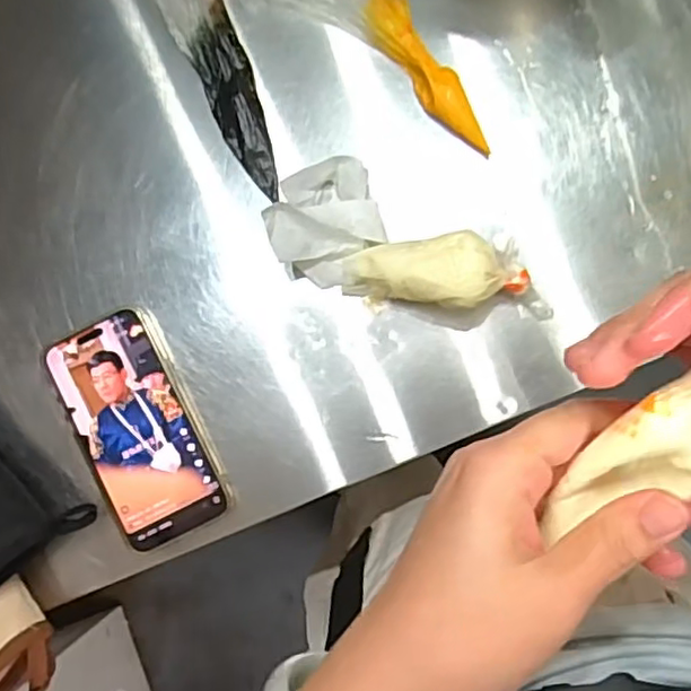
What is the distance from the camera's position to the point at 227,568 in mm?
1307

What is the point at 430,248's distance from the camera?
18.04 inches

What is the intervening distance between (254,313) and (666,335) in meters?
0.336

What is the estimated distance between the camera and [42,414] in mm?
508

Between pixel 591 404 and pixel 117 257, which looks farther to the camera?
pixel 117 257

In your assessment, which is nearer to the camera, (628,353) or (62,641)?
(628,353)

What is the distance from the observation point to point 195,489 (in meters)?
0.483

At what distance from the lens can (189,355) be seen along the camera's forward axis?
500 mm

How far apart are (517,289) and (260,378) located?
187mm

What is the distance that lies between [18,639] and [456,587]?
0.362 m

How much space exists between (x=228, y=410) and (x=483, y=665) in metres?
0.315

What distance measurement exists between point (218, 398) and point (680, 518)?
1.112 ft

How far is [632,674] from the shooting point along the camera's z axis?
12.44 inches

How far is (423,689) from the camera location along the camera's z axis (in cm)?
21.2

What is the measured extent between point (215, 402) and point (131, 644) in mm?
937

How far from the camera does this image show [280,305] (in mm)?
497

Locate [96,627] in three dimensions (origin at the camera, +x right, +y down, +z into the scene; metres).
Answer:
(-0.416, 0.470, 1.176)

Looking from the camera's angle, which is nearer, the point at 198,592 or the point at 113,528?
the point at 113,528

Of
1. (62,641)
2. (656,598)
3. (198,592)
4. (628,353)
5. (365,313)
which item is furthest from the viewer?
(198,592)

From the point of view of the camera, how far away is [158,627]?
4.224 feet

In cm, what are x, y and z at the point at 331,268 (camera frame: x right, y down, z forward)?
(-1.0, -5.3, 48.5)

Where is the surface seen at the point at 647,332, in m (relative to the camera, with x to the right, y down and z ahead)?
(0.087, -0.004, 0.203)

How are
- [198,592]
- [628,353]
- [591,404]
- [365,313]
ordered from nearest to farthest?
[628,353]
[591,404]
[365,313]
[198,592]
